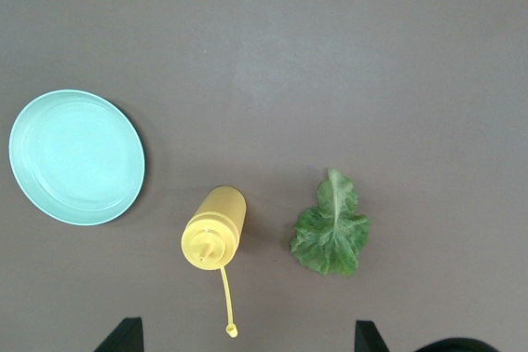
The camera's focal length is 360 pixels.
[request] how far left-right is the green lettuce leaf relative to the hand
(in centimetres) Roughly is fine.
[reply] 10 right
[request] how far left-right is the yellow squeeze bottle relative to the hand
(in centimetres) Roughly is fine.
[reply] 6 left
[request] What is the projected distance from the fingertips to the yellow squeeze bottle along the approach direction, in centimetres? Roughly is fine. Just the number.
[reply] 23
